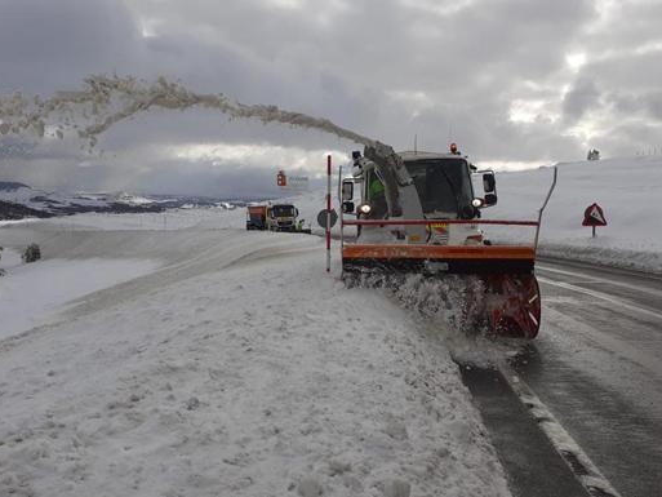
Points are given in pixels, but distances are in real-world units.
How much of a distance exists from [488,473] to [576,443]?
3.27ft

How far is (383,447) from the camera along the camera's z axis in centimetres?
344

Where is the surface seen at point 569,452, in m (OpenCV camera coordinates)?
(1.67, 1.42, 3.88)

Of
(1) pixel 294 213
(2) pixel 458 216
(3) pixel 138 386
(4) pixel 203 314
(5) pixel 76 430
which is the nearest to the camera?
(5) pixel 76 430

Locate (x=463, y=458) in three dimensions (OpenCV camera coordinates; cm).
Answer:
(85, 135, 356)

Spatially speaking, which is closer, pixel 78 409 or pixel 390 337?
pixel 78 409

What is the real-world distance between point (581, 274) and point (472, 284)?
8.85 m

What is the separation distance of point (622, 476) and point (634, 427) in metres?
0.98

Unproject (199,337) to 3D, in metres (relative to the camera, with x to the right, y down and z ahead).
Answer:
(-1.35, 0.91, 5.72)

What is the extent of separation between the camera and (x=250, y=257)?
19.4 m

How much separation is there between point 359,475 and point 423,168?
7549 mm

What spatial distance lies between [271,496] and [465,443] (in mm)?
1586

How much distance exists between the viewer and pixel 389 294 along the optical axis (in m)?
8.40

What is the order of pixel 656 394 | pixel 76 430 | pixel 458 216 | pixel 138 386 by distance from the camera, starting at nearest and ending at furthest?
1. pixel 76 430
2. pixel 138 386
3. pixel 656 394
4. pixel 458 216

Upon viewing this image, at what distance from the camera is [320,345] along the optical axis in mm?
5473

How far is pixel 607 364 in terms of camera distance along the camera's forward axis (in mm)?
6153

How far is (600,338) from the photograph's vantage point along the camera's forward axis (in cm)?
739

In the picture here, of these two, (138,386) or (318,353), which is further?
(318,353)

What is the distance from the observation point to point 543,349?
22.7 feet

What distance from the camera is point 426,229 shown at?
9338mm

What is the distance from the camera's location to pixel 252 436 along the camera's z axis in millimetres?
3394

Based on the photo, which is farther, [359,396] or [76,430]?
[359,396]

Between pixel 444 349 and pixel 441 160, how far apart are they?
4.47 metres
